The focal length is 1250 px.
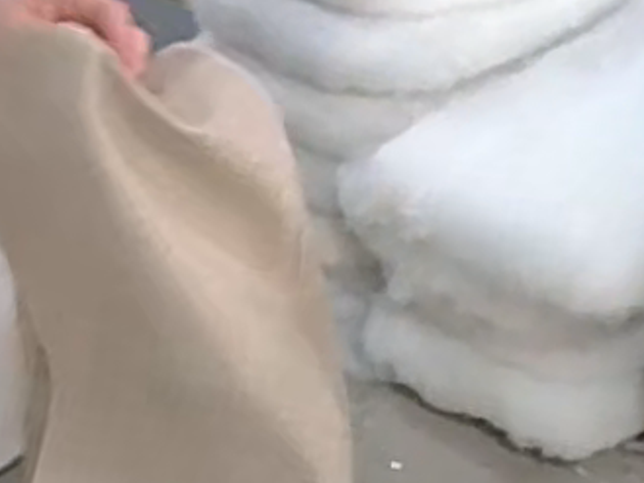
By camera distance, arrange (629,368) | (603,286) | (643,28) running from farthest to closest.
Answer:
1. (643,28)
2. (629,368)
3. (603,286)

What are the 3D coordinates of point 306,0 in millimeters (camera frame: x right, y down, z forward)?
(-12, -180, 939)

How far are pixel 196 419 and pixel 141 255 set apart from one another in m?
0.113

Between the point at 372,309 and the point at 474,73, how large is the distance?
19.8 cm

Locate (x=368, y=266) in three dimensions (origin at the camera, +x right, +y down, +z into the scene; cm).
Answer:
(3.6, 2.0, 96.8)

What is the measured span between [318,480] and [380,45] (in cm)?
32.0

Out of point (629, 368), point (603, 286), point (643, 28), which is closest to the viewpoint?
point (603, 286)

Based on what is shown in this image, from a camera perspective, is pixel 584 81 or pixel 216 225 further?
pixel 584 81

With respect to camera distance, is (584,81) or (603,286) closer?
(603,286)

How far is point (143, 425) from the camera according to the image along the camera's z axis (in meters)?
0.822

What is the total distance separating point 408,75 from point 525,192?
0.610 ft

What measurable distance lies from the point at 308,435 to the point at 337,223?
7.73 inches

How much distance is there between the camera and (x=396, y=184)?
2.702ft

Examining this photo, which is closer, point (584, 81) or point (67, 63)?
point (67, 63)

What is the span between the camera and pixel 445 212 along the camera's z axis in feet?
2.625

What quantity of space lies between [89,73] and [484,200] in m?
0.253

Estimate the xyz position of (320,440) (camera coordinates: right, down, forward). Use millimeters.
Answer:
(-1, 130, 819)

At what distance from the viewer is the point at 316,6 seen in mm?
936

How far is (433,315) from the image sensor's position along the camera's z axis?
2.898 feet

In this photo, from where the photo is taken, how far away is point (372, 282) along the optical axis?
3.179 ft

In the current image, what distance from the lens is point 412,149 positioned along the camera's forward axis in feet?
2.674

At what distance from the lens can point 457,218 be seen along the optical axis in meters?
0.794

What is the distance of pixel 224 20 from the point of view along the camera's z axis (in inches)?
38.03
